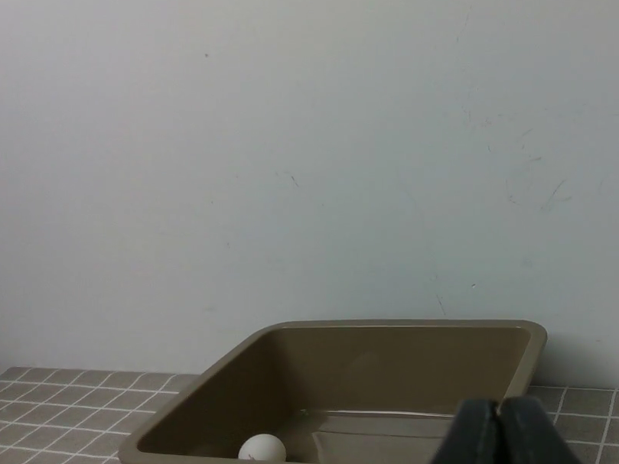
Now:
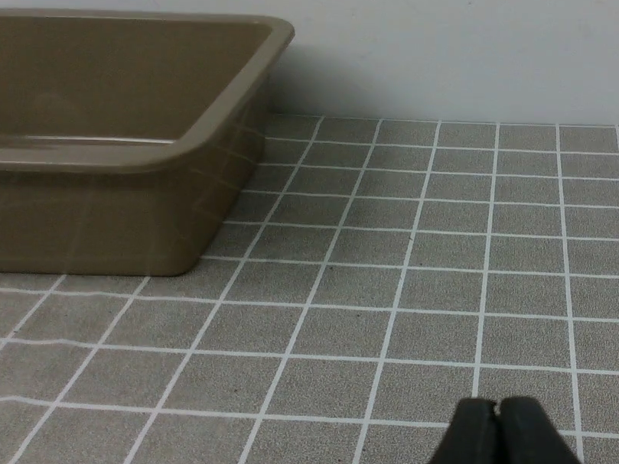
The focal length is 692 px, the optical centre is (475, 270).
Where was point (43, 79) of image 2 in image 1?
[364, 370]
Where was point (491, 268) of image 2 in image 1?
out of view
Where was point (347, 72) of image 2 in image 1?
[587, 354]
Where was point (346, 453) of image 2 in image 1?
out of view
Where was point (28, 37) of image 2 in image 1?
[357, 343]
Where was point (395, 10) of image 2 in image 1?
out of view
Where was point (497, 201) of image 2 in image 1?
out of view
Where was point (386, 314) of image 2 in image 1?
out of view
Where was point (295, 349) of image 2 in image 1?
out of view
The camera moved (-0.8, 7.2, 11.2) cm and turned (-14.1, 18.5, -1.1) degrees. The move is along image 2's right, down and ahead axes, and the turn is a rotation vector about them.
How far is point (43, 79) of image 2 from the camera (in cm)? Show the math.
In image 1: (364, 370)
Lens distortion: small
With the camera's turn undone = (364, 370) rotated by (14.1, -18.5, 1.1) degrees = (113, 194)
Shift in y = 194 − 79 = 115 px
Pixels from centre = 194 − 270 = -76 px
Depth = (focal length × move down − pixels from centre × move ahead) ÷ shift = (692 × 7.2 − (-76) × 11.2) ÷ 115 = (4982.4 − (-851.2)) ÷ 115 = 5833.6 ÷ 115 = 50.7 cm
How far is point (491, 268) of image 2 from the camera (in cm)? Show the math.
In image 1: out of view, so can't triangulate
Depth by eye ≈ 41.0 cm
